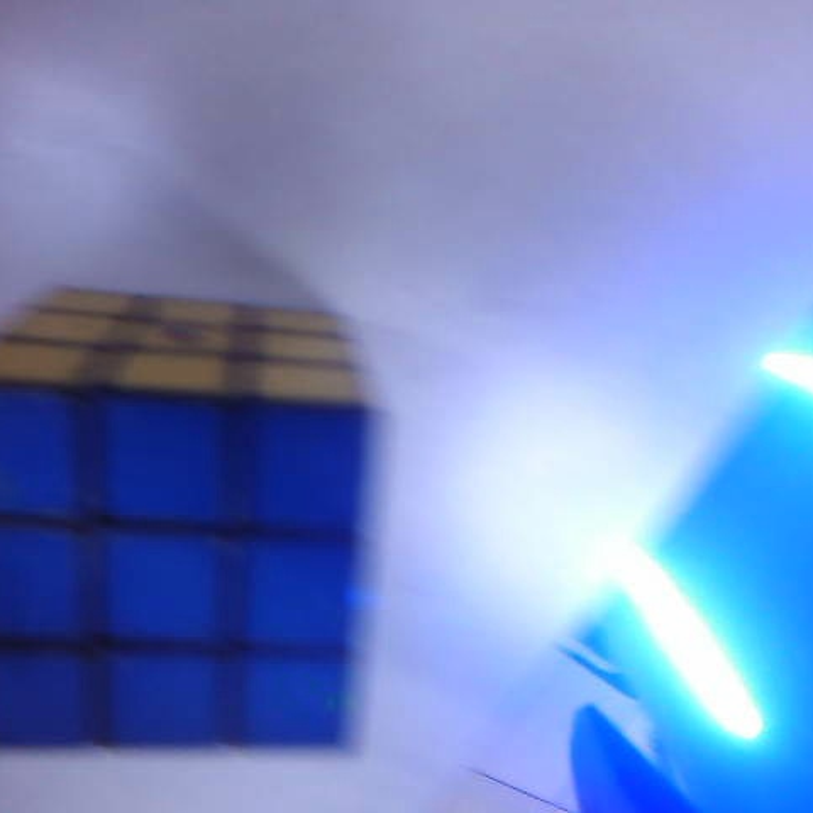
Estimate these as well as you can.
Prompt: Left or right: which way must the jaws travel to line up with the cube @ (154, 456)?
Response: For alignment with the cube @ (154, 456), the direction of travel is left.

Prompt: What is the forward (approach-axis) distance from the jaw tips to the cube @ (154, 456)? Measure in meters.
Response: Only counting the approach direction, the cube @ (154, 456) is forward of the fingertip plane by 0.022m.

